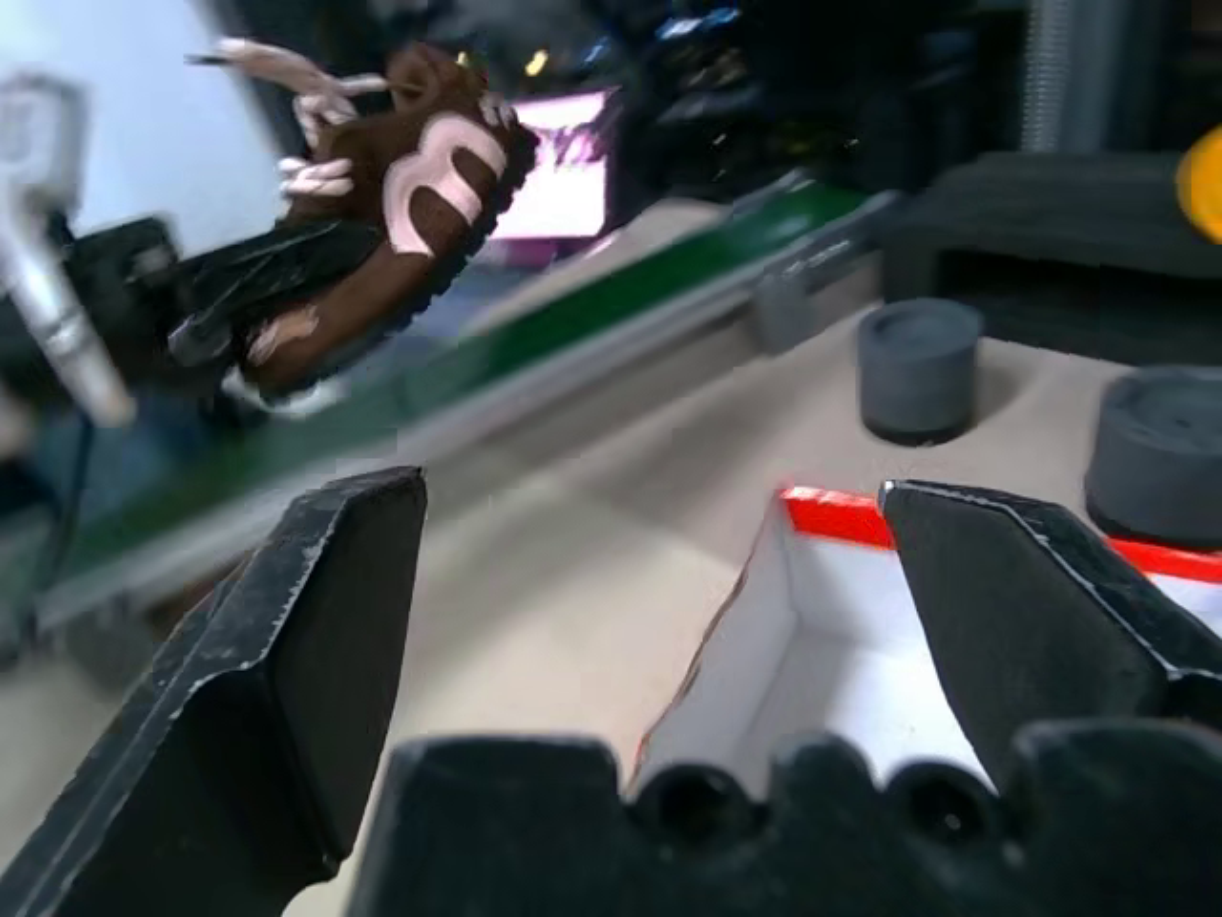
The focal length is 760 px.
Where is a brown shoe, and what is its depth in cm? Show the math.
Location: (390, 213)
Opposite edges: (289, 166), (440, 292)
Size in the image = sqrt((440 - 289)^2 + (292 - 166)^2) = 197 px
True size: about 8.4 cm
Distance = focal length * true size / size in the image = 760 * 8.4 / 197 = 32.4 cm
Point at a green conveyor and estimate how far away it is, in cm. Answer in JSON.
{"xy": [573, 327], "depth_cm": 47.2}
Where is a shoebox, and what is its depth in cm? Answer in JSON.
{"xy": [839, 633], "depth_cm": 31.6}
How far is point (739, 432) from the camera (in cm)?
48.5
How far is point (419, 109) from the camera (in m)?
0.305
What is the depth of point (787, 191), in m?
0.571
